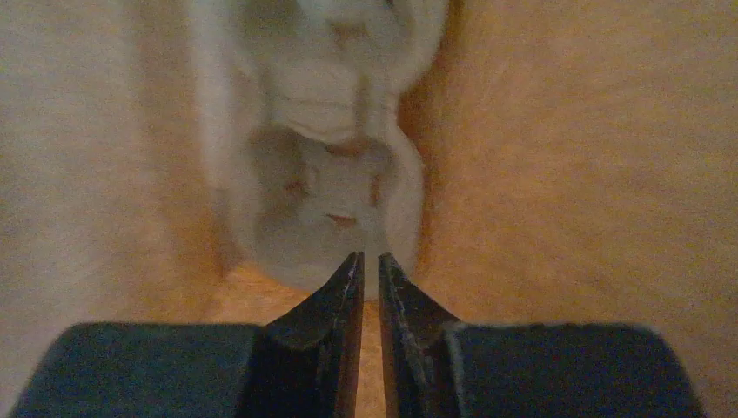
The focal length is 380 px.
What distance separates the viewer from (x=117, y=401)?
0.097 ft

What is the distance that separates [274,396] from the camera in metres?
0.04

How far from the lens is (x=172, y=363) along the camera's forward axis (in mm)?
31

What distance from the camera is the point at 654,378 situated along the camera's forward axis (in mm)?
30

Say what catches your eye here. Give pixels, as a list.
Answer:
- pale tray (331, 174)

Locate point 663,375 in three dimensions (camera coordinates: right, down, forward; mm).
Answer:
(24, 13, 30)

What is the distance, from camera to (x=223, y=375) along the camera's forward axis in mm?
31

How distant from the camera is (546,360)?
3.1cm

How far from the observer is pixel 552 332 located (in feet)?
0.11

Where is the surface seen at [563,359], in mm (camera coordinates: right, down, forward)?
(16, 12, 31)

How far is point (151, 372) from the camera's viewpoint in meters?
0.03
